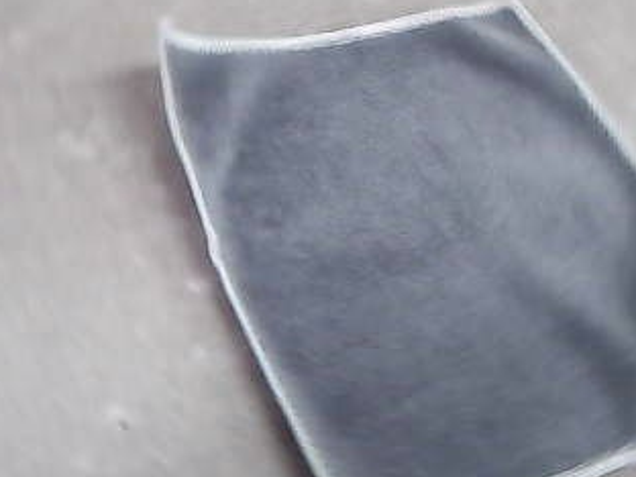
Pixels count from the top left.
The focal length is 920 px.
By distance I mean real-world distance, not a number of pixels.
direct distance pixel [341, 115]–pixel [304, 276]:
4.0 inches.
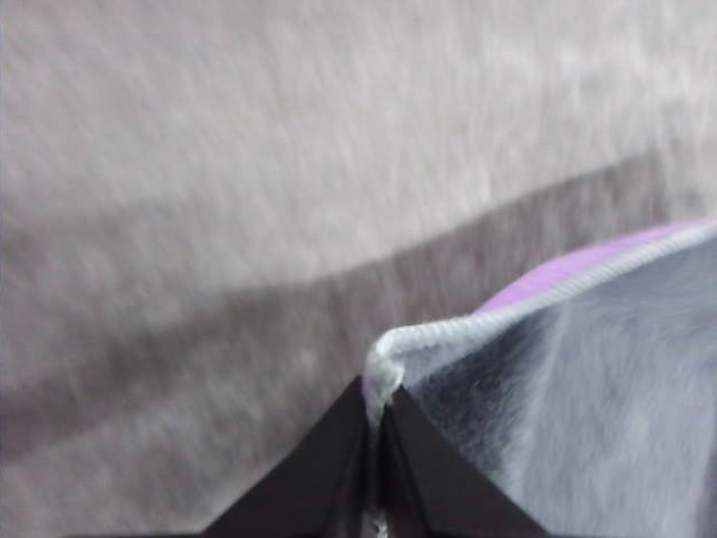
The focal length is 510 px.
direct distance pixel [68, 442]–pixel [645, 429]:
8.3 inches.
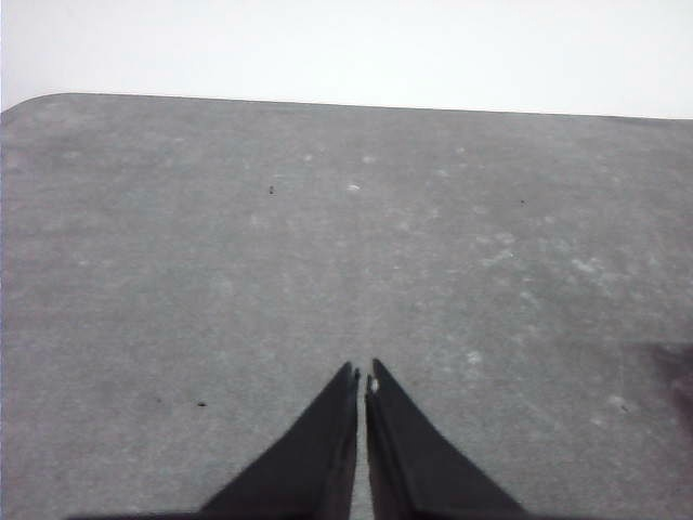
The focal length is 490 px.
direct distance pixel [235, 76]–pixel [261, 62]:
1.6 inches.
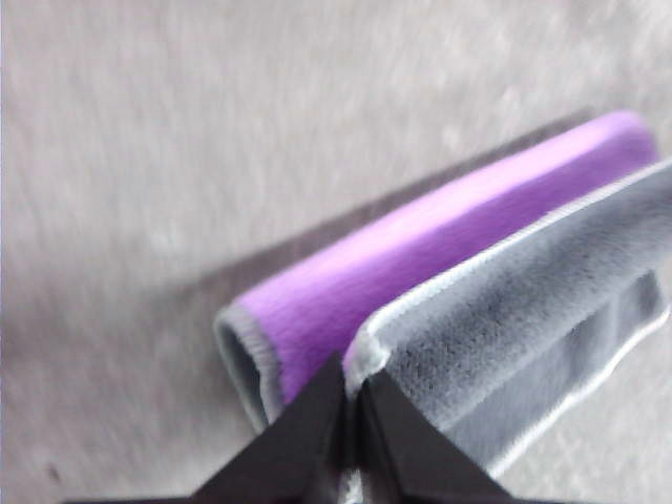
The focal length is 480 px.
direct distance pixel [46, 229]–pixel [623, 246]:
8.3 inches.
